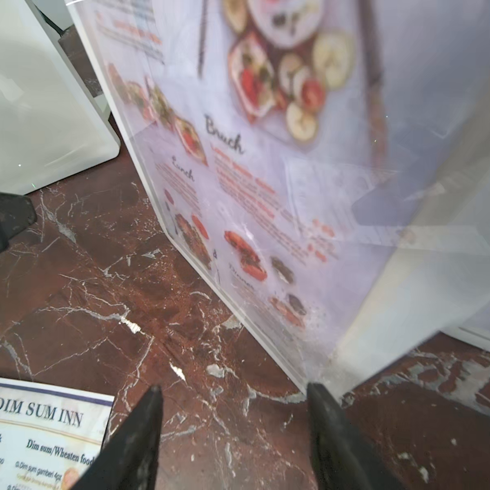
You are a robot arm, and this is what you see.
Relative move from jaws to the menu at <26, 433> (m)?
0.154 m left, 0.122 m down, 0.059 m forward
